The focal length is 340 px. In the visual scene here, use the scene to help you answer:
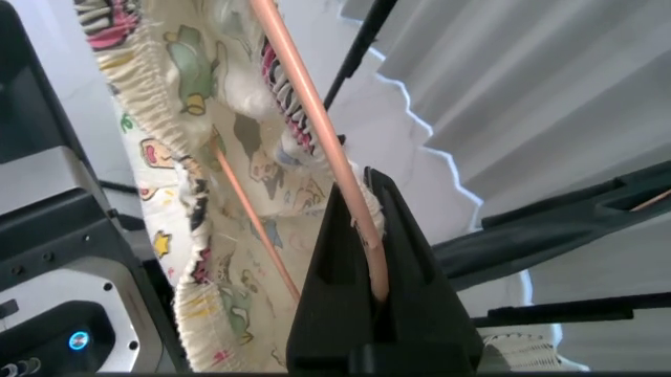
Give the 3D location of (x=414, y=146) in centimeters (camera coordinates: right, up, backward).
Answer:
(37.4, 19.4, -153.7)

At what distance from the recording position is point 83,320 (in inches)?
12.37

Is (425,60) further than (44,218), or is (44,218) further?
(425,60)

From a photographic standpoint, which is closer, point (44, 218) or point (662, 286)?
point (44, 218)

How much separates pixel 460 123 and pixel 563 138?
39.5 cm

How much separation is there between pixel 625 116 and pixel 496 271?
0.667 metres

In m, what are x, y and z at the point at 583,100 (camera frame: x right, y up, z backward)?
(0.767, 0.271, -1.017)

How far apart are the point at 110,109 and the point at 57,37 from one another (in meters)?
0.318

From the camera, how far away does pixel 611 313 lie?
550 millimetres

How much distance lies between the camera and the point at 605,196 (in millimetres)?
476

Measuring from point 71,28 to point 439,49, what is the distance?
53.67 inches

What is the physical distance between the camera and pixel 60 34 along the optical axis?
3.697 feet

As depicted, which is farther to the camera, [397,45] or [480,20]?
[397,45]

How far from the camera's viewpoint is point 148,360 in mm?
314

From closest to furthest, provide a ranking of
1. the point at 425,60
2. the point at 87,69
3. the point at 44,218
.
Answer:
the point at 44,218 → the point at 87,69 → the point at 425,60

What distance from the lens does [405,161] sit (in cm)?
148.3

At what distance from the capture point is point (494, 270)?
70.0 centimetres

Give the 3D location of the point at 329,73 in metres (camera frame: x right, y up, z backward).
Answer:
(-0.012, 0.518, -1.522)

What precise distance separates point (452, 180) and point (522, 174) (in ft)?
1.014

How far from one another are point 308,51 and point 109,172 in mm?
953

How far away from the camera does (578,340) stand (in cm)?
129.5

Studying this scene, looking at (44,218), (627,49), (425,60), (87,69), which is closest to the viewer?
(44,218)

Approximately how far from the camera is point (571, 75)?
1.034 meters
